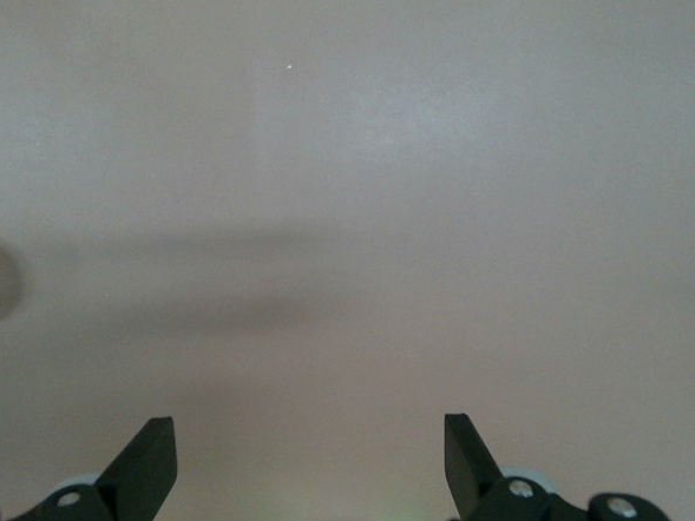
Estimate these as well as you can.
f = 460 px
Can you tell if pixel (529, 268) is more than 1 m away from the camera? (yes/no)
no
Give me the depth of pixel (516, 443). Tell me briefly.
I'd estimate 0.667 m.
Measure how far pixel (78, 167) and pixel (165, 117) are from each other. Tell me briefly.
I get 0.134 m.
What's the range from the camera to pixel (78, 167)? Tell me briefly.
I'd estimate 0.583 m.
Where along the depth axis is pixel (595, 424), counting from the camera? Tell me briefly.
About 0.663 m from the camera.
